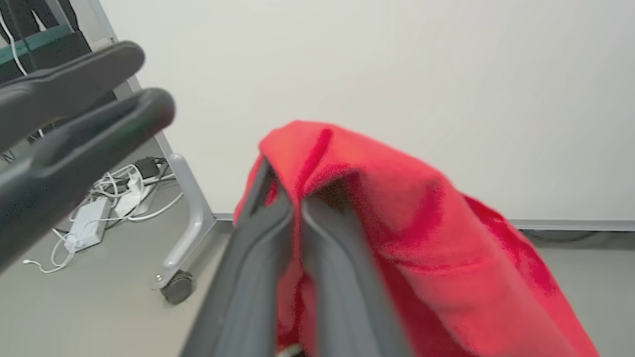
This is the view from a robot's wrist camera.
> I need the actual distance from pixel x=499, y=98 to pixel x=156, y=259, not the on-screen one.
0.84 m
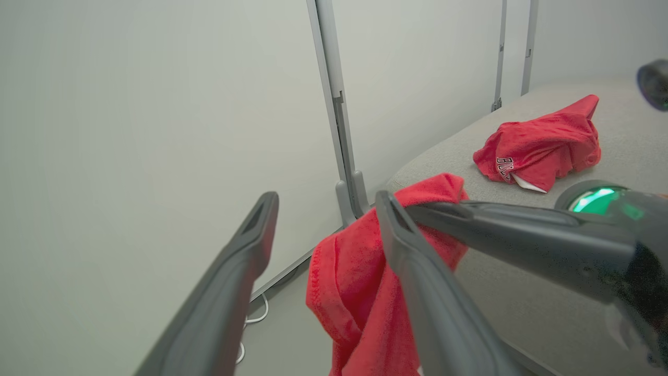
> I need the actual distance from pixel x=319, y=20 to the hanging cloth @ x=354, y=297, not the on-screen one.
0.69 m
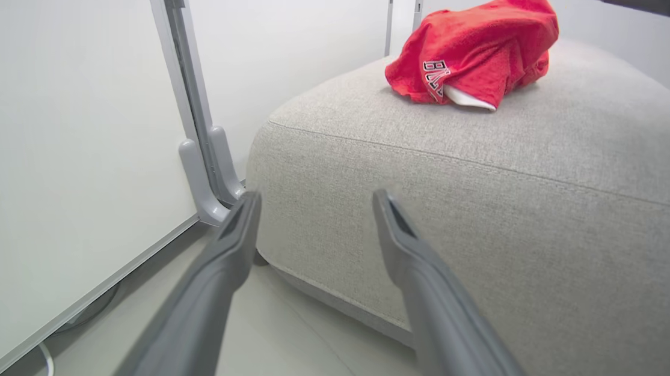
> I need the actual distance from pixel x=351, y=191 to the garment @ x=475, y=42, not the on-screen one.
0.20 m
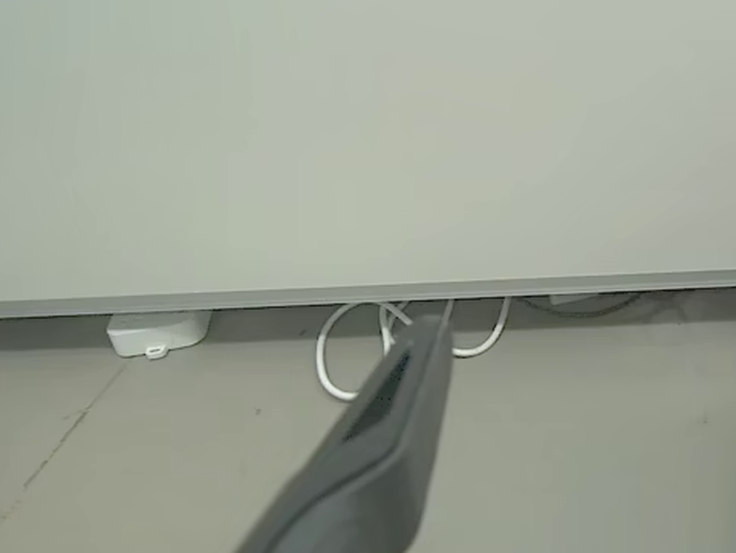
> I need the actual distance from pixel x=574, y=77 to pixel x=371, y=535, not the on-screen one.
0.58 m
